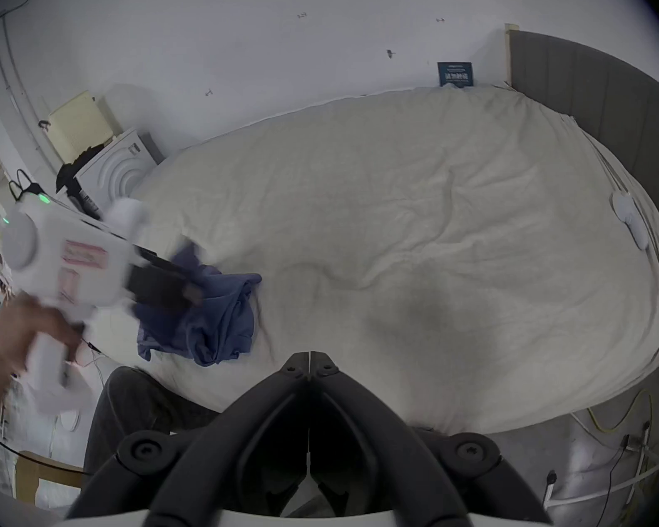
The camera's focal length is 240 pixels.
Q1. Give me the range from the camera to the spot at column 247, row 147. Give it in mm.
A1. 758

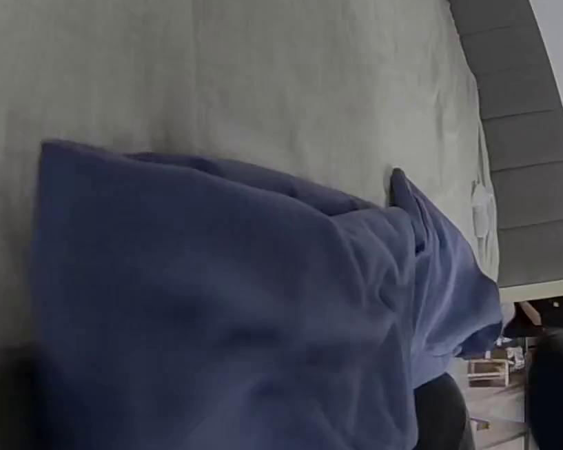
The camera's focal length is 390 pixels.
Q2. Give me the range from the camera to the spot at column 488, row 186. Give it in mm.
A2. 938

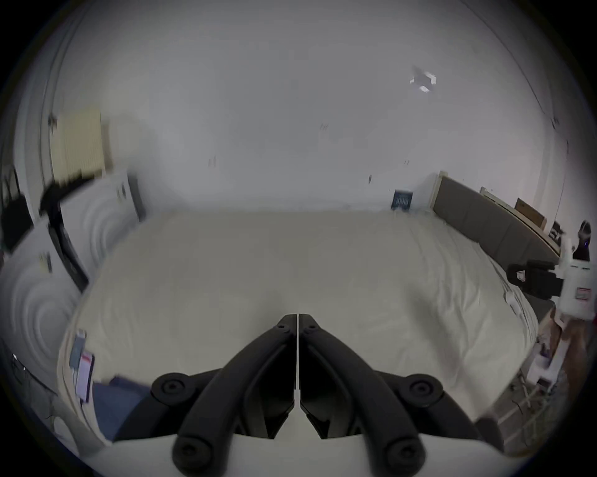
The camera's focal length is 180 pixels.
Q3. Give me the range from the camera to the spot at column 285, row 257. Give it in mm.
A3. 672

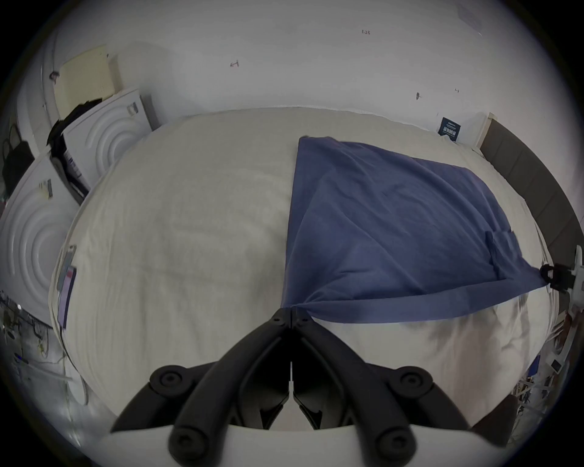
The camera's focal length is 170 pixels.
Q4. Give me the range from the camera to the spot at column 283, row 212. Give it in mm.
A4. 255

